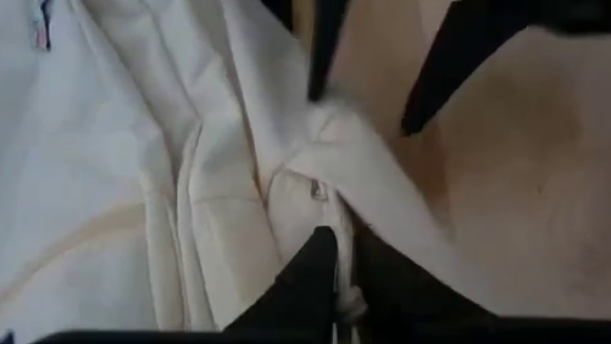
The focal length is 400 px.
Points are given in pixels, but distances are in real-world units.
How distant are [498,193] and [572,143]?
4.6 cm

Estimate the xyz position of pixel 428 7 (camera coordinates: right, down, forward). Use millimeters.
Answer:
(85, -114, 276)

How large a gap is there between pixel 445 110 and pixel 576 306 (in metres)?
0.121

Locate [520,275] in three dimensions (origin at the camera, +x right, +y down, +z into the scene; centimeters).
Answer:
(10.3, 4.9, 19.0)

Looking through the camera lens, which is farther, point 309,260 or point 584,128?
point 584,128

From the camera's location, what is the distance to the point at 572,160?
0.204m

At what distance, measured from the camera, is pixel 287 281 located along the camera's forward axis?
2.78 inches

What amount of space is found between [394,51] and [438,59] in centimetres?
10.4

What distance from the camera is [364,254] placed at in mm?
85

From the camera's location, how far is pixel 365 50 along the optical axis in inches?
10.94

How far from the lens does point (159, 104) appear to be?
0.676 feet

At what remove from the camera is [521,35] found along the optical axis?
0.244 meters

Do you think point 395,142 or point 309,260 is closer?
point 309,260

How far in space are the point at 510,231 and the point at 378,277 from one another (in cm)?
15.4

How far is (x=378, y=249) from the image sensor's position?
8.6 centimetres

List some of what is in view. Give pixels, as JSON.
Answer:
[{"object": "thin pale strand", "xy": [349, 304]}]

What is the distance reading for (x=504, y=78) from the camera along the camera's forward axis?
0.235 metres
